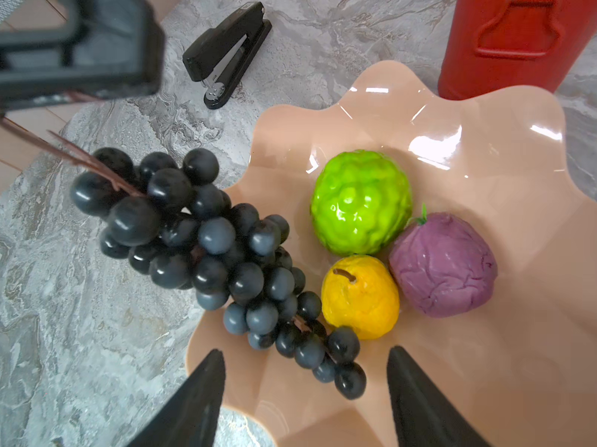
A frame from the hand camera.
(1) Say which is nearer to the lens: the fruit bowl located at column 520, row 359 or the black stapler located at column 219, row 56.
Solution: the fruit bowl
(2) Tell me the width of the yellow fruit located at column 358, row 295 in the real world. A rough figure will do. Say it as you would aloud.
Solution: four centimetres
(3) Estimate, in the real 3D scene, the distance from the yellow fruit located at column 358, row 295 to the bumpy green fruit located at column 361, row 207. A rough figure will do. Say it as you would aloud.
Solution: five centimetres
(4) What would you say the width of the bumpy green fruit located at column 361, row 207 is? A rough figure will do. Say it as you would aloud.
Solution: six centimetres
